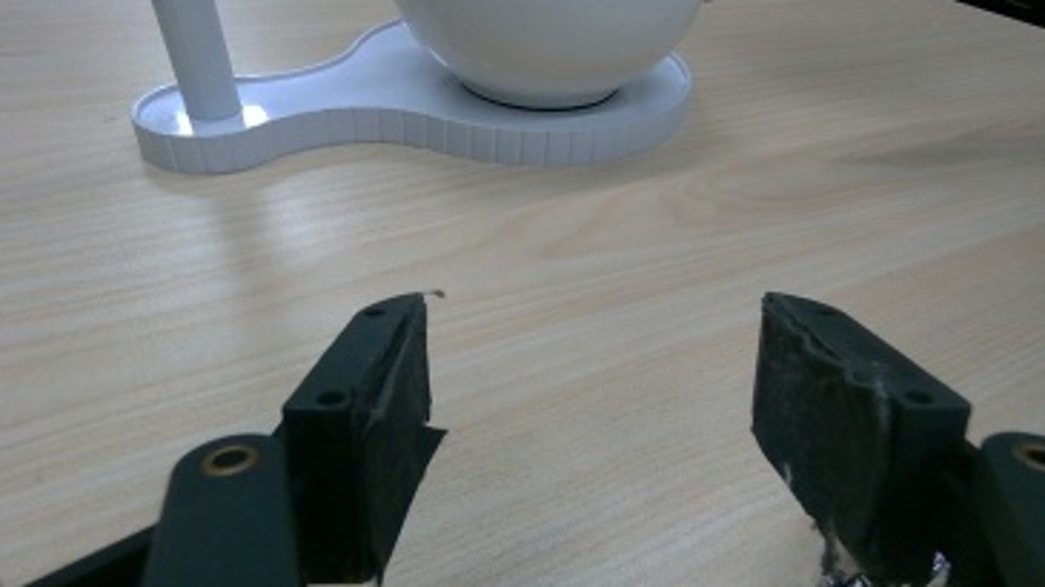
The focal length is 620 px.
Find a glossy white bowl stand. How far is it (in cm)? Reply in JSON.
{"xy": [216, 124], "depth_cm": 23.6}
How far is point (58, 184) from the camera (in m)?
0.221
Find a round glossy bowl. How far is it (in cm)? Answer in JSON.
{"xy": [545, 24], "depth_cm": 22.2}
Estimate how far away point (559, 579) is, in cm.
12.6
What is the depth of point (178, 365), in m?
0.161
